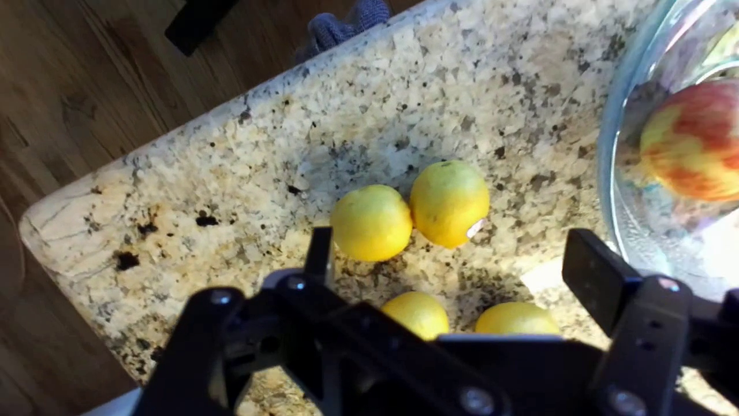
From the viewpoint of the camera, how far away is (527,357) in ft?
0.30

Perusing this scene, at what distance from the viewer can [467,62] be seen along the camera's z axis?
331 mm

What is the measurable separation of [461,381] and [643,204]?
1.053 ft

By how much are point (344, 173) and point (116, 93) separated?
120.2 cm

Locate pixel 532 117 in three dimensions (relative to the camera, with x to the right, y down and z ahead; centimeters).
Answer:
(13.0, -7.5, 34.5)

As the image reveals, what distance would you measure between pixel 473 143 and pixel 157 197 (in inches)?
10.57

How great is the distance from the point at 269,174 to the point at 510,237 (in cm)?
21.5

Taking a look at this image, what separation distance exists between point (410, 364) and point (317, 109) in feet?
0.93

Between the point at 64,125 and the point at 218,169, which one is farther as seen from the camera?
the point at 64,125

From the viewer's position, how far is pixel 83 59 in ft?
3.98

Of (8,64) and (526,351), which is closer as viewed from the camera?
(526,351)

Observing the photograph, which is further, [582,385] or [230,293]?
[230,293]

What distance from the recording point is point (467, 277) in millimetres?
383

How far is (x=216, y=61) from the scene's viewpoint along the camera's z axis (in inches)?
49.45

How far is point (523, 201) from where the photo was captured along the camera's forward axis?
365 millimetres

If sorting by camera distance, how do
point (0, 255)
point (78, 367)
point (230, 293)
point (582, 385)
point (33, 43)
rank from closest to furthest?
point (582, 385) < point (230, 293) < point (33, 43) < point (0, 255) < point (78, 367)

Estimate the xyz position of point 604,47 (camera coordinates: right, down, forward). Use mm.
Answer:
(182, -127, 332)

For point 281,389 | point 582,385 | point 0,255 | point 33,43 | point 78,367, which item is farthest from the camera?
point 78,367

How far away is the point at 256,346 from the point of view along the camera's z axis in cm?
11.4

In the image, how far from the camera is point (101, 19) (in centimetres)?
118.3

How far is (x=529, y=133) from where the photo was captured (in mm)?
349

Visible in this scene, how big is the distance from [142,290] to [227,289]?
327mm

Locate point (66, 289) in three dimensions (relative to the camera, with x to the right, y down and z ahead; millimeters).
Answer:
(-276, 73, 383)
